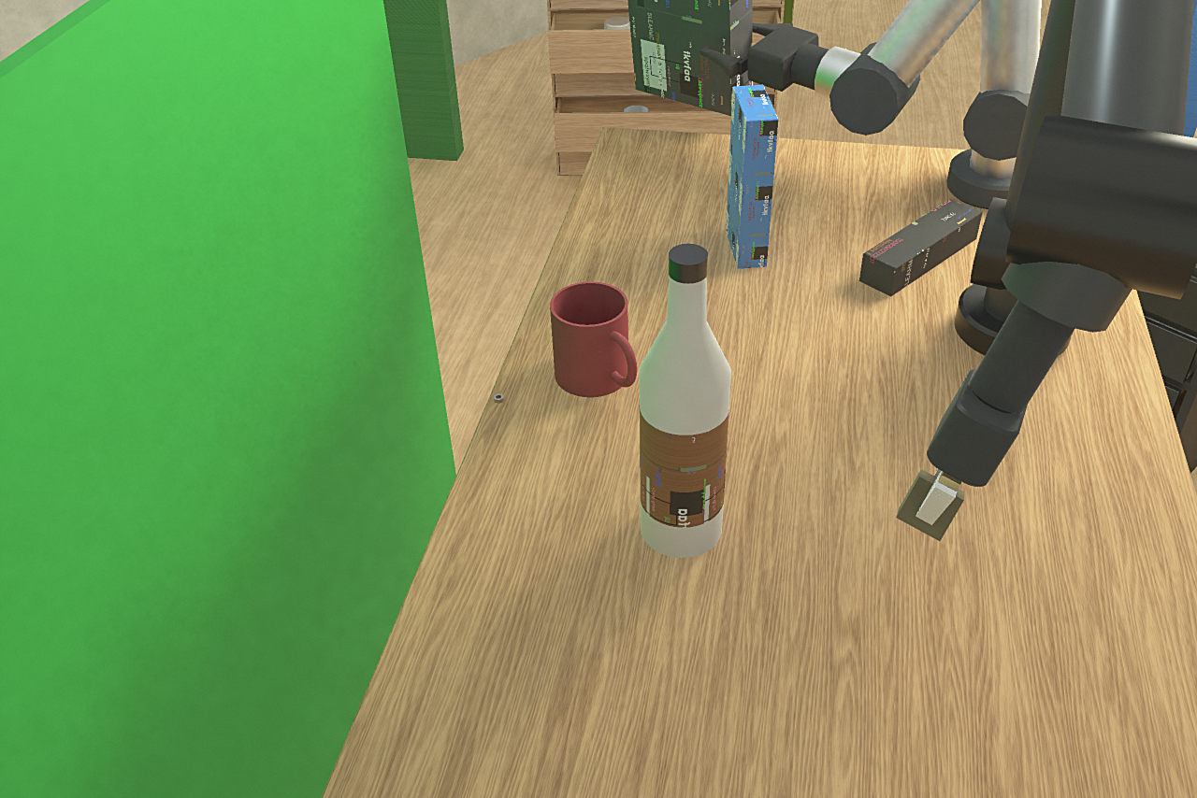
> From this vantage point, how far off is the bottle near column 684, row 419 in feet? Format: JSON
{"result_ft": 3.0}
> Which is further off, the box near column 751, row 175 or the point at column 1038, row 62? Format: JSON
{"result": "box near column 751, row 175"}
> From the mug near column 591, row 347, how far is the box near column 751, row 175 in feet? Format: JSON
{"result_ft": 1.0}
> What's the depth to the mug near column 591, row 347 in feet? Format: JSON
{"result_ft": 3.8}
> If you stretched a string from the point at column 700, row 619 straight to the bottle near column 684, row 419, how long would it be in feet? Format: JSON
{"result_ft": 0.6}
> Does the point at column 640, row 337 appear closer to the camera than the point at column 773, row 35 in this picture? Format: JSON
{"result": true}
